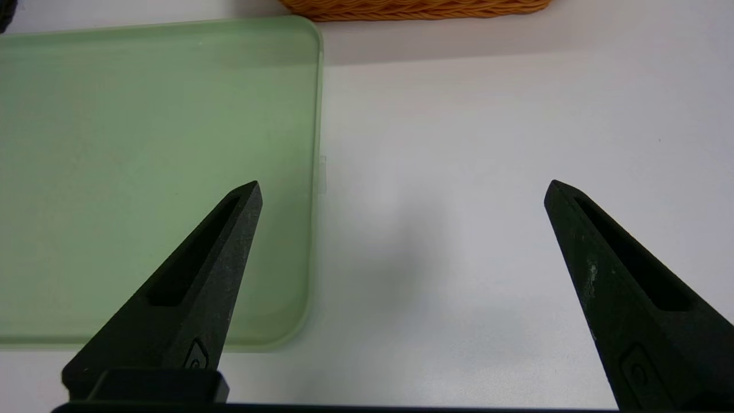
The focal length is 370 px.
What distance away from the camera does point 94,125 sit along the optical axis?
314 mm

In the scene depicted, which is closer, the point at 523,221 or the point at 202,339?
the point at 202,339

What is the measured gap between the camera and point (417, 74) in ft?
1.000

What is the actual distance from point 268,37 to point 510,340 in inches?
12.13

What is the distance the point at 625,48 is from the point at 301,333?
0.332 meters

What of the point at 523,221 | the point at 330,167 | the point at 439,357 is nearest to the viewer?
the point at 439,357

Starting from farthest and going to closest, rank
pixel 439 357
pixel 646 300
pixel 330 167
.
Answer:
pixel 330 167 > pixel 439 357 > pixel 646 300

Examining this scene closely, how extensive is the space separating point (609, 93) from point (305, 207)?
0.249m

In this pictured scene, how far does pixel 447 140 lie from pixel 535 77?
3.55 inches

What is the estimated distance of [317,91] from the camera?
11.98 inches

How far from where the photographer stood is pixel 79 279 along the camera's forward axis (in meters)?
0.273

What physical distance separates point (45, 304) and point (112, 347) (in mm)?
287

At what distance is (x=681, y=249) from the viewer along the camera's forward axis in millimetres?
244

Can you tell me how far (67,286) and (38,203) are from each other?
7.9 cm

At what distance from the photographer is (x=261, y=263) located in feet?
0.869

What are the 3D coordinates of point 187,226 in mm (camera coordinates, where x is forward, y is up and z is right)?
(278, -13, -137)

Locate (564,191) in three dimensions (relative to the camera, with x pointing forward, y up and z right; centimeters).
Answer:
(10.8, 0.5, 5.7)

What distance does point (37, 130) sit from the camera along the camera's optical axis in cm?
31.8

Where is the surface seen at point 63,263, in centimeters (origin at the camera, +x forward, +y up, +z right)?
(27.8, -4.1, -23.1)

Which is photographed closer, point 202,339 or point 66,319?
point 202,339

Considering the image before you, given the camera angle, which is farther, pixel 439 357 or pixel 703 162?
pixel 703 162

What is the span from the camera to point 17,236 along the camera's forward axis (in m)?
0.288

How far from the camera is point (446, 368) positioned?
0.769ft
